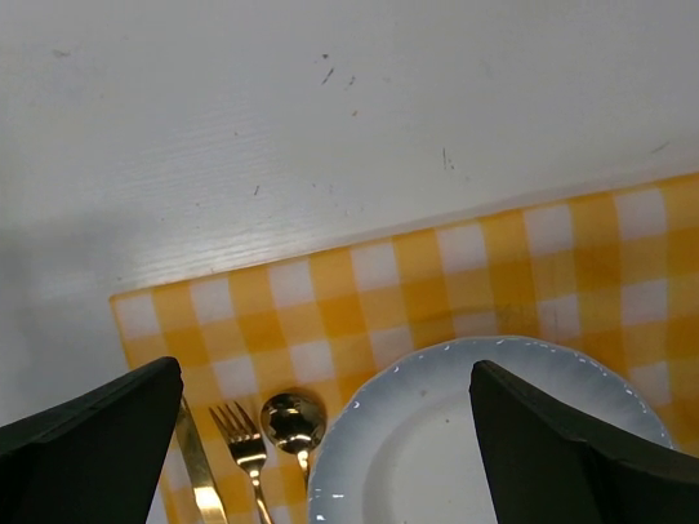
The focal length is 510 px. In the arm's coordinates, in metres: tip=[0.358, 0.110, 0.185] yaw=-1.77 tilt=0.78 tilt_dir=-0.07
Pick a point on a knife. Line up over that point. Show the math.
Knife: pixel (206, 496)
Where the gripper would land: (368, 313)
Offset right in the image ≈ -0.106 m
Offset up in the image ≈ -0.125 m
Image right, in the arm's axes = (cos(yaw), sin(yaw)) = (cos(-1.77), sin(-1.77)) = (-0.198, -0.980)
Image up, in the arm's axes = (-sin(yaw), cos(yaw)) = (0.980, -0.198)
Move = offset right × image right + offset up × image up = -0.106 × (-0.198, -0.980) + (-0.125) × (0.980, -0.198) = (-0.102, 0.129) m
Goal = tip + move = (0.358, 0.110) + (-0.102, 0.129) = (0.256, 0.239) m
Length of the move = √((-0.102)² + 0.129²) = 0.164 m
Lined up before moving (within 0.02 m)? 0.164 ≥ 0.02, so no
